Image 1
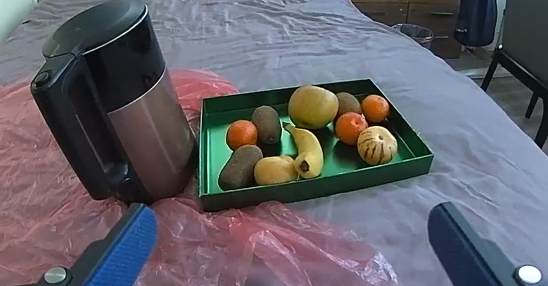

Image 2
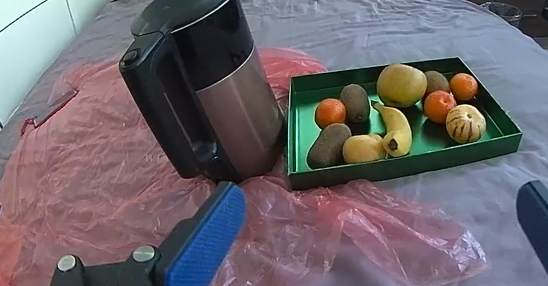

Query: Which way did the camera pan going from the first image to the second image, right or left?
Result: Left.
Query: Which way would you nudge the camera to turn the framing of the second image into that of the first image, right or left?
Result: Right.
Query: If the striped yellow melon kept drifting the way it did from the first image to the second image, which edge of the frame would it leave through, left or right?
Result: Right.
